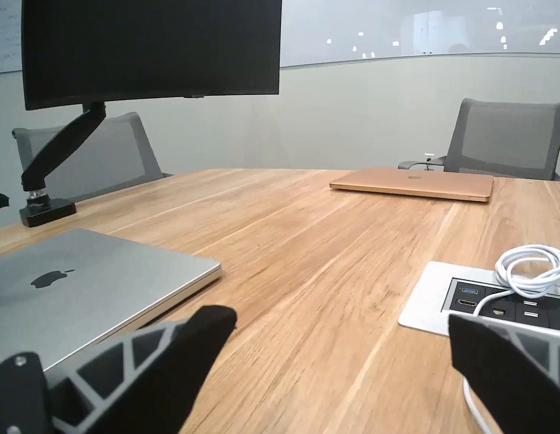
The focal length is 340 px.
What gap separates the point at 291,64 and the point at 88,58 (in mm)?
2254

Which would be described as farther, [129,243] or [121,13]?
[121,13]

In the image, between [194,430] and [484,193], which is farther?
[484,193]

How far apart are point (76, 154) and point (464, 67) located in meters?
2.13

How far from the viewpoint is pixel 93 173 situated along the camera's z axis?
46.05 inches

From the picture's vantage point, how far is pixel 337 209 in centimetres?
55.2

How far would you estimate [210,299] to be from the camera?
0.32 m

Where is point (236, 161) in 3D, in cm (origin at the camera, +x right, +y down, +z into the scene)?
(-37.2, -46.2, 287.9)

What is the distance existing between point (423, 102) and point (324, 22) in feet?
3.08

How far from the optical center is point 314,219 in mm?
514

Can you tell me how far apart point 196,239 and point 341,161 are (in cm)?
222.9

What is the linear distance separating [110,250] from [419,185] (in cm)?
50.8

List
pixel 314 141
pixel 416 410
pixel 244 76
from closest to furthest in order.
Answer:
pixel 416 410 → pixel 244 76 → pixel 314 141

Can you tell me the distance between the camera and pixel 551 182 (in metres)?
0.61

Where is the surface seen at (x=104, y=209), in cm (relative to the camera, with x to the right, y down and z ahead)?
(-35.1, -1.6, 69.2)

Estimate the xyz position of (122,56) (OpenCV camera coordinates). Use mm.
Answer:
(-303, -303, 642)

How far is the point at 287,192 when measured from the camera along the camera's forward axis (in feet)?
2.27

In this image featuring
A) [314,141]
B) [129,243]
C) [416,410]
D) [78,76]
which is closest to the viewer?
[416,410]

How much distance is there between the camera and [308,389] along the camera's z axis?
0.20 meters

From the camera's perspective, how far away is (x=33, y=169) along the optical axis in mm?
646

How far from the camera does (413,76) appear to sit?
2.13 m

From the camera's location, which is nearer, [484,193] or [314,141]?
[484,193]

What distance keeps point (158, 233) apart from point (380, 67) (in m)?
2.18
